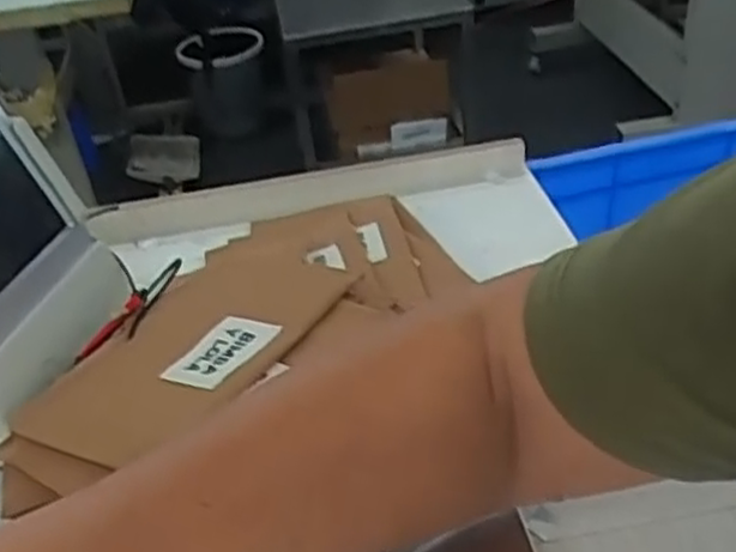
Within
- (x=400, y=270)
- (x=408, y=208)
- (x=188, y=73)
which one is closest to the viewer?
(x=400, y=270)

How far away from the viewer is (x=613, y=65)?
2511 mm

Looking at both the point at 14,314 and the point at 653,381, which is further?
the point at 14,314

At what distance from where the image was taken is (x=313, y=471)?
0.919 ft

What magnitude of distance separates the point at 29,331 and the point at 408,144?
1.74m

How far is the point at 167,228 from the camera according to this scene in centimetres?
67.4

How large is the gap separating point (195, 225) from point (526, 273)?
0.40 meters

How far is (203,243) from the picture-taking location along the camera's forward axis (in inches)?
25.66

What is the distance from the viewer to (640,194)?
79.5 cm

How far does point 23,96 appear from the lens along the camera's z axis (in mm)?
1830

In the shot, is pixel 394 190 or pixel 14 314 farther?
pixel 394 190

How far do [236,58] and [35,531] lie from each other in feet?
7.69

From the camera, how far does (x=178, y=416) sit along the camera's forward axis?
1.360 ft

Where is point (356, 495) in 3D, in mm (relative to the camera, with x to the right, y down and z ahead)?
(-4, 75, 287)

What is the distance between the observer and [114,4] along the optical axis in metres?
1.54

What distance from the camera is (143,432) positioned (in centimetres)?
40.6

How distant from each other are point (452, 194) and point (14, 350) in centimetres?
34.2

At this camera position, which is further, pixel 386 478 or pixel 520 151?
pixel 520 151

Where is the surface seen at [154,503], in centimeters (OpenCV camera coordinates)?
(-6.8, 7.2, 26.5)

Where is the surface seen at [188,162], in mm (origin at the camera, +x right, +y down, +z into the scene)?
(-523, -331, 2484)

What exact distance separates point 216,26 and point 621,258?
2.35 meters

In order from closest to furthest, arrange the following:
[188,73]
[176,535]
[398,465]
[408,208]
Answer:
[176,535] < [398,465] < [408,208] < [188,73]

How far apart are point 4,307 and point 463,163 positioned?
1.168 feet
